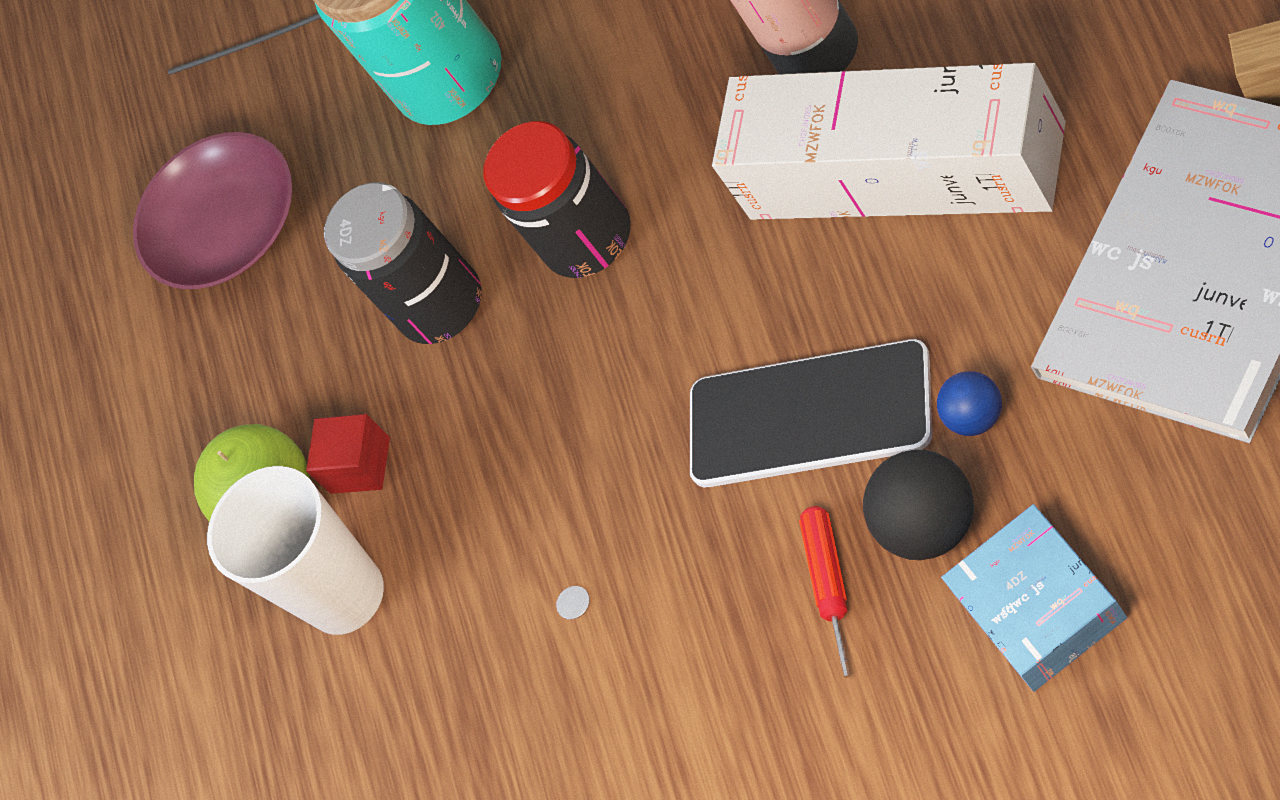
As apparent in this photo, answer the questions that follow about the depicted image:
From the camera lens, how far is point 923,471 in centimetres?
196.6

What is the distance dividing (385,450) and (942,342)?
1.262ft

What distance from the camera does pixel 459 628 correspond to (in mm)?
2117

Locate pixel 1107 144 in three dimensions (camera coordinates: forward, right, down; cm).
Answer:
(209.4, 29.6, -16.2)

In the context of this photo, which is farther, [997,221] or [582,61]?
[582,61]

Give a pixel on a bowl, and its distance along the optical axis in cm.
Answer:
[212, 210], 234.8 cm

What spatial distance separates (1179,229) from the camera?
202.7cm

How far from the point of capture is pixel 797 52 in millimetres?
2166

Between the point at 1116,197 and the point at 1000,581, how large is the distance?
26.6 centimetres

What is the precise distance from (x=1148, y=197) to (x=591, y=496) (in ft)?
1.314

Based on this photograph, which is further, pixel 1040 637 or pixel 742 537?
pixel 742 537

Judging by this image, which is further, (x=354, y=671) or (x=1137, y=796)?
(x=354, y=671)

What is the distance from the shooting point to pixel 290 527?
213.5cm

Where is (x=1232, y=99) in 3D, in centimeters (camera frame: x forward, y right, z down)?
(205.4, 36.8, -18.6)

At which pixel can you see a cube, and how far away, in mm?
(348, 453), 2164 mm

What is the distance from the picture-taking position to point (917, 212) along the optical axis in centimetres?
212.1

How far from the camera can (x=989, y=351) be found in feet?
6.758

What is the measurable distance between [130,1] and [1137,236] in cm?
83.9

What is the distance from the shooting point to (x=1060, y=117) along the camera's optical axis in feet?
6.899
